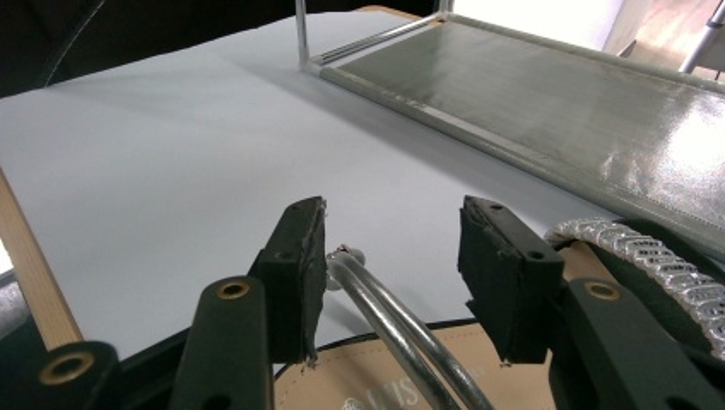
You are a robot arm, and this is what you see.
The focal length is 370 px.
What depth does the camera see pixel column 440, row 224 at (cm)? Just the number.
24.7
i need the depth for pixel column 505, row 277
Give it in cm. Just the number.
7.8
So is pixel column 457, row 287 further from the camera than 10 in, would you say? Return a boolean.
False
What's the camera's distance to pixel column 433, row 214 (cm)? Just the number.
25.4
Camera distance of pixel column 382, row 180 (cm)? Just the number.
28.0
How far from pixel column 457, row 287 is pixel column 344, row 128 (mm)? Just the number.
180
